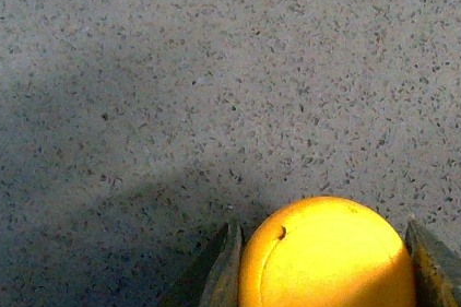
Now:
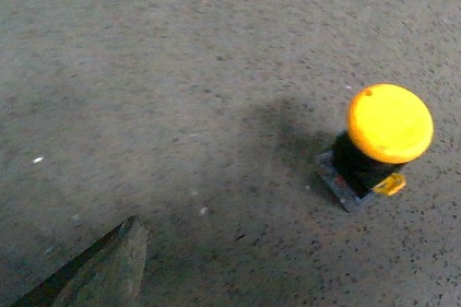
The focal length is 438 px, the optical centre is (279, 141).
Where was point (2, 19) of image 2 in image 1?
out of view
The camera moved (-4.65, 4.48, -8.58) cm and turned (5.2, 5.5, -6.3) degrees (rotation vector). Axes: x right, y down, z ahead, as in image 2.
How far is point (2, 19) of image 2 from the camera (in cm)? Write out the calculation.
Same point in image 1: out of view, so can't triangulate
Depth ≈ 27.0 cm
